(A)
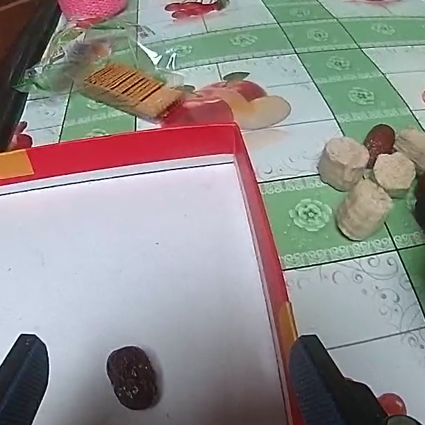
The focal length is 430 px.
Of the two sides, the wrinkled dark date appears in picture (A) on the left.
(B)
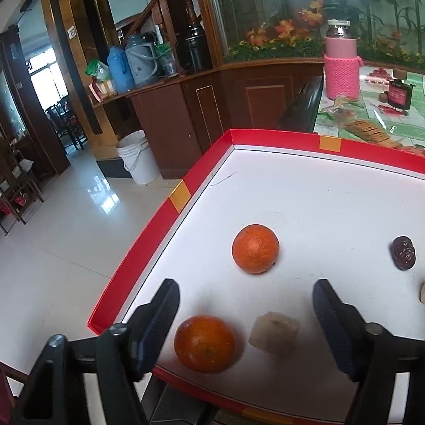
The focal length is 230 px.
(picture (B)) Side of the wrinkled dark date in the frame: right.
